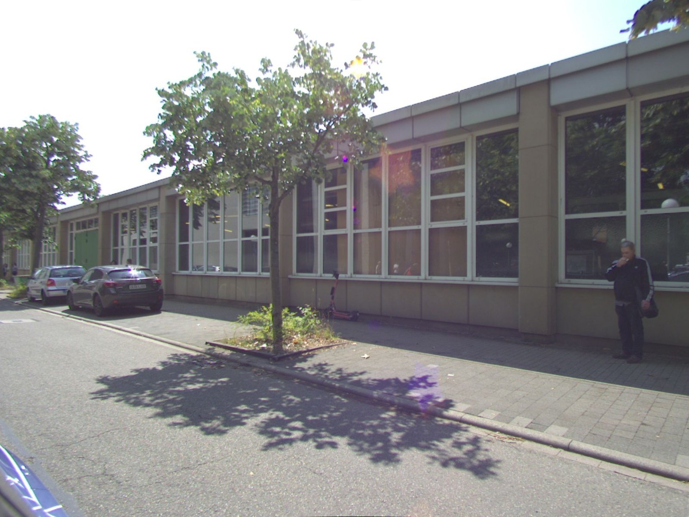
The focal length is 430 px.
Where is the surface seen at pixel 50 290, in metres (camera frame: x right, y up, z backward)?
(-10.84, -1.14, -16.27)

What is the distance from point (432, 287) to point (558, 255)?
2.74 m

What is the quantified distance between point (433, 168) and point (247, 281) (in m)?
7.50

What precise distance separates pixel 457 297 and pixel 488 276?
148cm

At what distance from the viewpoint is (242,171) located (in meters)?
8.41

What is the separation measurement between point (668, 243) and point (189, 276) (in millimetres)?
15696

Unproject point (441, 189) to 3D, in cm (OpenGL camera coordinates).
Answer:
(222, 153, -970)

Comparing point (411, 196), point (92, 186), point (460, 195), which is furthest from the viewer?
point (92, 186)

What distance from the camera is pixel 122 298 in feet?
41.0

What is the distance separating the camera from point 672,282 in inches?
264

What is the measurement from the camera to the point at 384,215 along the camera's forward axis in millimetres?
10579

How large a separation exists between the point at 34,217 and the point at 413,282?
2032 centimetres

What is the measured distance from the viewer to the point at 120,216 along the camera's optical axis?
22836 mm

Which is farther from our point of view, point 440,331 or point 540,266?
point 440,331

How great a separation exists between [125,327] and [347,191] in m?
6.55

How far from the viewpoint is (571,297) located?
7.50 meters

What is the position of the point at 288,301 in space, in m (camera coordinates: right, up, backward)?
(-1.64, -1.26, -12.86)

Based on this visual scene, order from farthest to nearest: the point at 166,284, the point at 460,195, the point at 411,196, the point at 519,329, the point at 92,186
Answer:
the point at 92,186
the point at 166,284
the point at 411,196
the point at 460,195
the point at 519,329

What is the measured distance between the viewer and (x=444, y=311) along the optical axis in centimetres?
925

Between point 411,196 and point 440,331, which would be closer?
point 440,331

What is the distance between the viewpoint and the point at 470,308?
884 cm

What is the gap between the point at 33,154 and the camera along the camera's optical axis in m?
21.0

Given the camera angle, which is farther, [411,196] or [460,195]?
[411,196]
